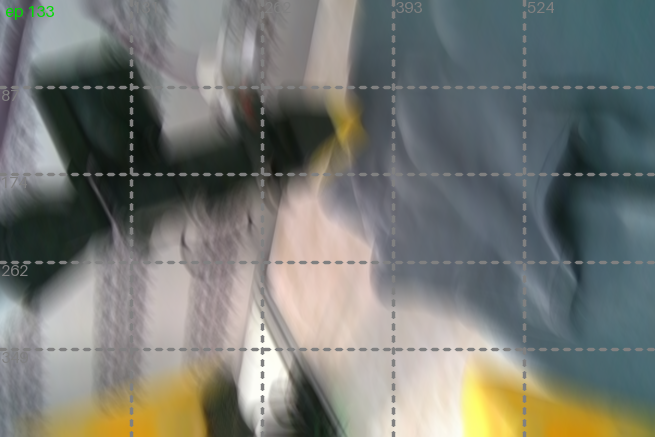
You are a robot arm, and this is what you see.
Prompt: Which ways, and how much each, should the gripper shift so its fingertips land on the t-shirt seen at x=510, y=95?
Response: Right 9.6 centimeters, then up 3.5 centimeters, then forward 19.0 centimeters.

